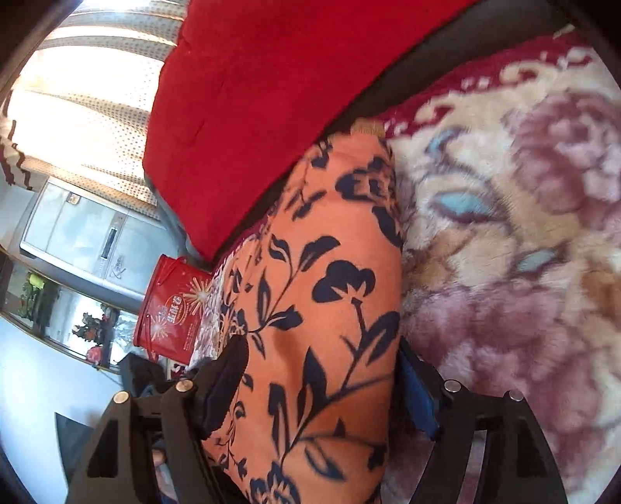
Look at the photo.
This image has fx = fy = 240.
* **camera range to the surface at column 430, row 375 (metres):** 0.076
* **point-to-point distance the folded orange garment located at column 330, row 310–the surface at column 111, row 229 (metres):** 1.551
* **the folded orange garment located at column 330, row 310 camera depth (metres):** 0.105
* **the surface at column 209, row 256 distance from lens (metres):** 0.733
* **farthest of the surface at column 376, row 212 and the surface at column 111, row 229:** surface at column 111, row 229
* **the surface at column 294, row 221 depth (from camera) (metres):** 0.148
